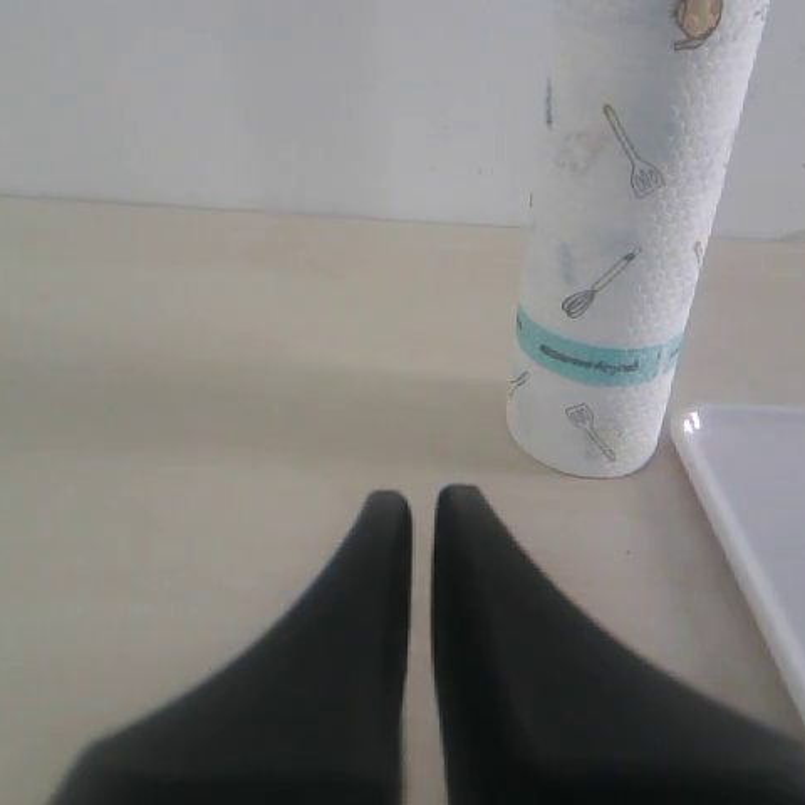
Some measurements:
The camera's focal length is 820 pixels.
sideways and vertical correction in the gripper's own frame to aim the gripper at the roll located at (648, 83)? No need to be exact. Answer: 8 cm right / 6 cm up
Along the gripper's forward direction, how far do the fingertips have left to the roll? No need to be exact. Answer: ~23 cm
